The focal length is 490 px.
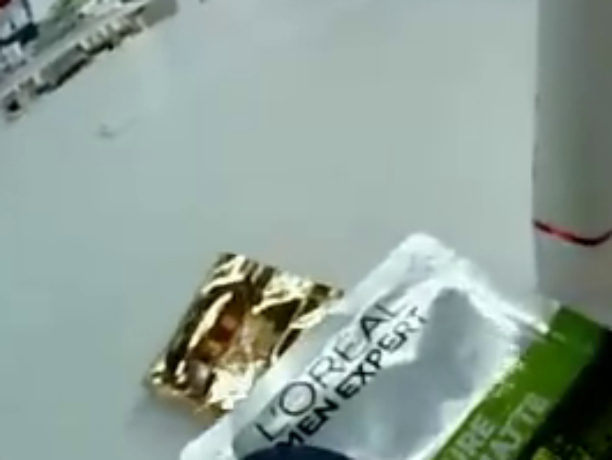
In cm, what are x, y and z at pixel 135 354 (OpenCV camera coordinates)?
(-7.6, 4.7, 19.8)

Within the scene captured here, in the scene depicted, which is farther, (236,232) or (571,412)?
(236,232)

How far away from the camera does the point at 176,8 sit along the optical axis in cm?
233.4

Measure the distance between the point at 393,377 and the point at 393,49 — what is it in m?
0.292

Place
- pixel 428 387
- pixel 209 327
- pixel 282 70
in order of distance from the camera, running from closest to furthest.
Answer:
1. pixel 428 387
2. pixel 209 327
3. pixel 282 70

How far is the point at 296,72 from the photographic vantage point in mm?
380

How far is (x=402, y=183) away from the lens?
219 mm

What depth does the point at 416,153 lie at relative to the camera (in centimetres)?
23.5

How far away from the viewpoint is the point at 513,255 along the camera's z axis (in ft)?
0.543

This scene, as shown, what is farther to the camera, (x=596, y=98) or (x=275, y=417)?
(x=275, y=417)

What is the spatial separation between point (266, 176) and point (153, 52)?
1.761ft

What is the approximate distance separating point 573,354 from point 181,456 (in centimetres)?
13.3

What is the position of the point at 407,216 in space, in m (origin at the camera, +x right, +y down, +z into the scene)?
(0.042, -0.006, 0.201)

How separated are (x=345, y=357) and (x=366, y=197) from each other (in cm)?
8.6

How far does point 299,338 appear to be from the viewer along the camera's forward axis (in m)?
0.168

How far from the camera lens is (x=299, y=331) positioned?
171 mm

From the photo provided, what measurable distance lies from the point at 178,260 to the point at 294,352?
0.316 ft

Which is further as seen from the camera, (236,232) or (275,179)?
(275,179)

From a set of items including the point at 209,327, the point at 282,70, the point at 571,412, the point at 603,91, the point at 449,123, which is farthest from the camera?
the point at 282,70

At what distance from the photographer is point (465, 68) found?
0.305 m

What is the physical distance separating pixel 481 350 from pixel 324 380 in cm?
5.1

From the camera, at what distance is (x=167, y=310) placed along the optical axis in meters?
0.210

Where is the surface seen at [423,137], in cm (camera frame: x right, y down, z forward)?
(5.8, -4.8, 24.7)
